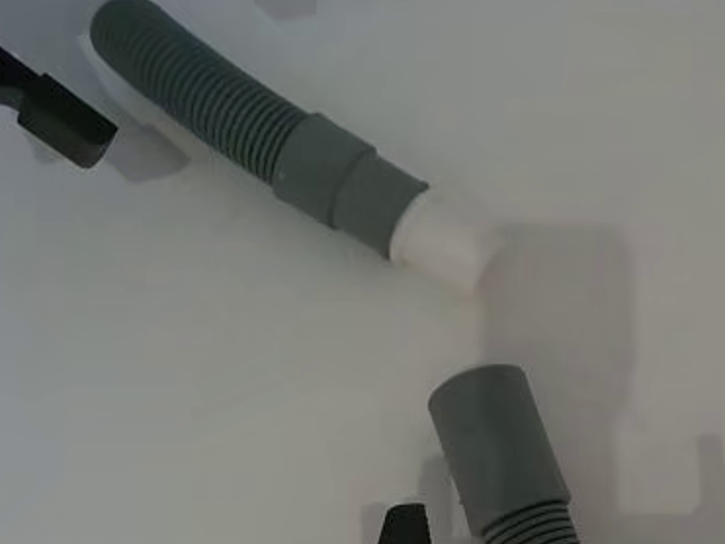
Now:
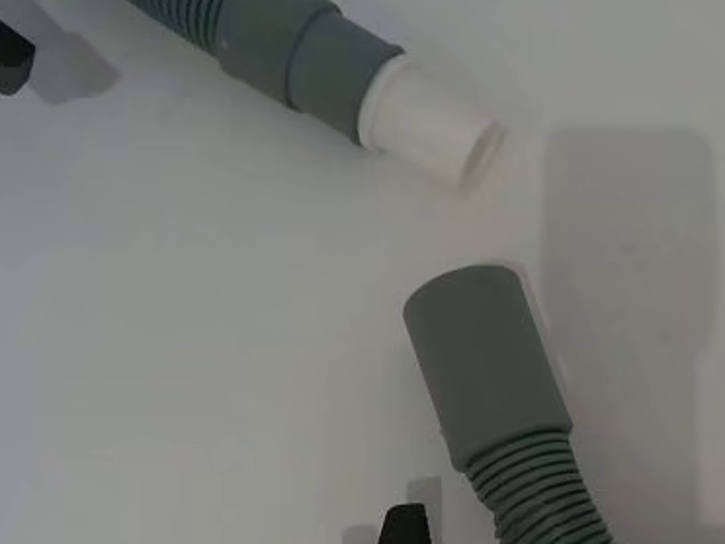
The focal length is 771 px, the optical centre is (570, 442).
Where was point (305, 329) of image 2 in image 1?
[345, 419]
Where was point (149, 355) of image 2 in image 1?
[207, 439]
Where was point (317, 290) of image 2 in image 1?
[355, 386]
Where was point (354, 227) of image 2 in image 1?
[387, 334]
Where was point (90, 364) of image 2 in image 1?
[155, 446]
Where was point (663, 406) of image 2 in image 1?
[647, 488]
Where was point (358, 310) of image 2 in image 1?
[390, 403]
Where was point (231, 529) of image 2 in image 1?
out of view
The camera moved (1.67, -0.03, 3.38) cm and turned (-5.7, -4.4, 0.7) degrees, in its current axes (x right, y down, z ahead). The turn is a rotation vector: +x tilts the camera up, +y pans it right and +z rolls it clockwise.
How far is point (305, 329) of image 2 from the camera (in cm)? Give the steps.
Same point in image 1: (345, 419)
Lens distortion: small
Without the rotation = (345, 419) rotated by (5.7, 4.4, -0.7) degrees = (406, 345)
Shift in x = 406 − 305 = 101 px
Pixels from centre = 406 − 570 = -164 px
Depth = (focal length × move right − pixels from centre × move ahead) / shift = (771 × 1.67 − (-164) × 3.38) / 101 = (1287.57 − (-554.32)) / 101 = 1841.89 / 101 = 18.2 cm
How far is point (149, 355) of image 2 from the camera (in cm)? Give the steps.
Same point in image 1: (207, 439)
Lens distortion: small
Without the rotation = (207, 439) rotated by (5.7, 4.4, -0.7) degrees = (275, 367)
Shift in x = 275 − 149 = 126 px
Pixels from centre = 275 − 570 = -295 px
Depth = (focal length × move right − pixels from centre × move ahead) / shift = (771 × 1.67 − (-295) × 3.38) / 126 = (1287.57 − (-997.1)) / 126 = 2284.67 / 126 = 18.1 cm
